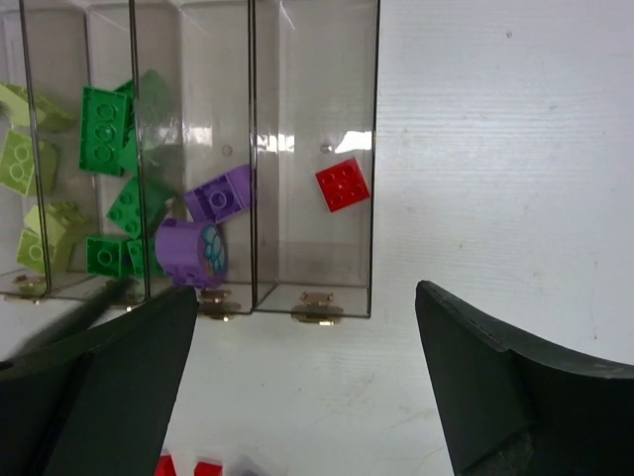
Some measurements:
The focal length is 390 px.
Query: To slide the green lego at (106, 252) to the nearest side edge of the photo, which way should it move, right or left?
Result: left
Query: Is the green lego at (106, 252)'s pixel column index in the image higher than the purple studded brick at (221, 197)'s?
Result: no
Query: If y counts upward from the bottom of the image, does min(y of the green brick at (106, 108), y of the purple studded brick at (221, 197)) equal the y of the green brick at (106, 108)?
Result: no
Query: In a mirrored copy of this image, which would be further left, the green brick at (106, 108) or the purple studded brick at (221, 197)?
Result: the purple studded brick
